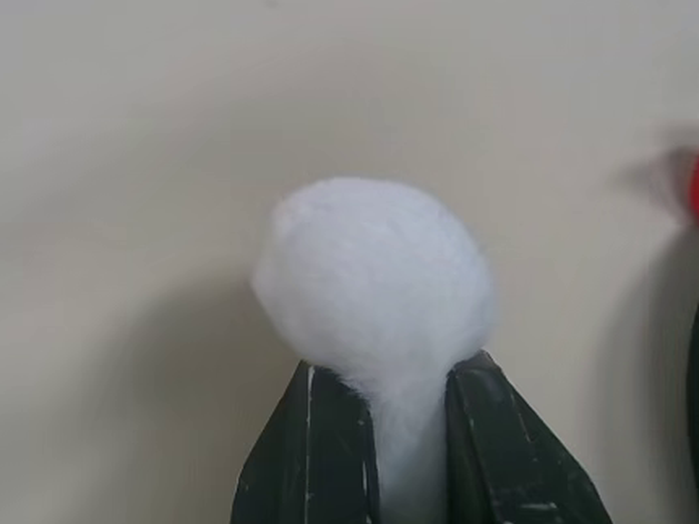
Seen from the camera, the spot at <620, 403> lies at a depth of 12cm.
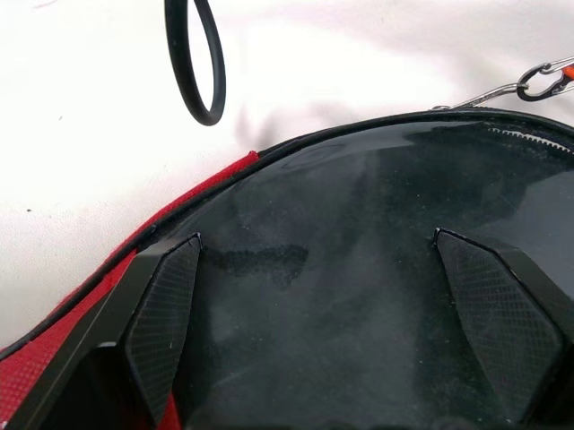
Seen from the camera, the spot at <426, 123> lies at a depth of 12cm.
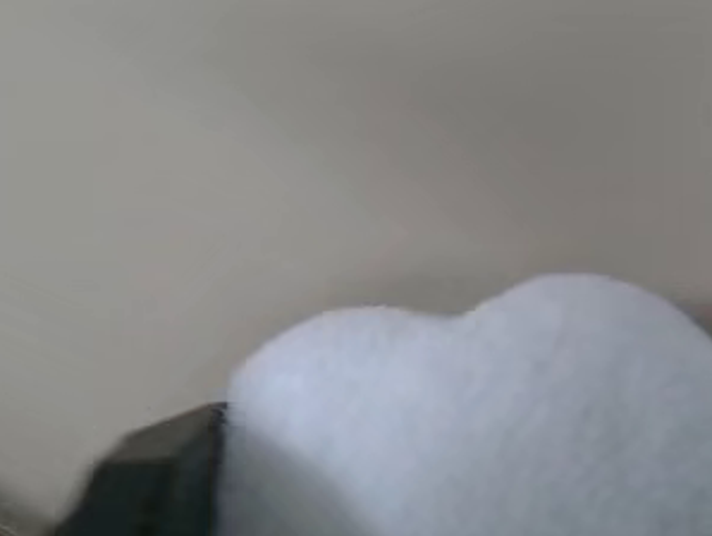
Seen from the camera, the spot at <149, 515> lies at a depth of 7cm.
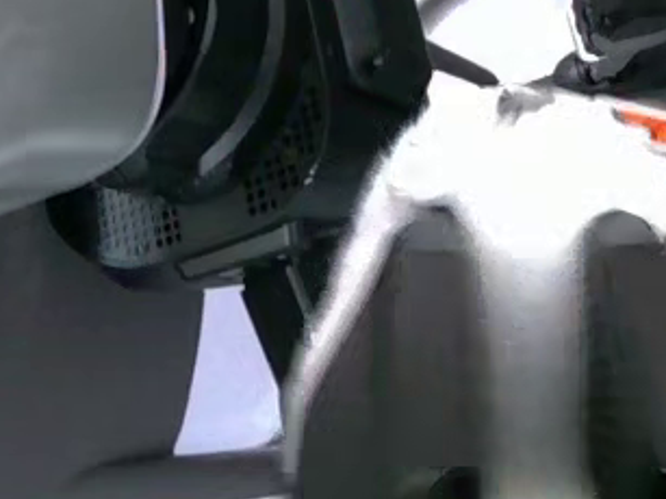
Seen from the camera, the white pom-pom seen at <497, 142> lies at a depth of 9cm.
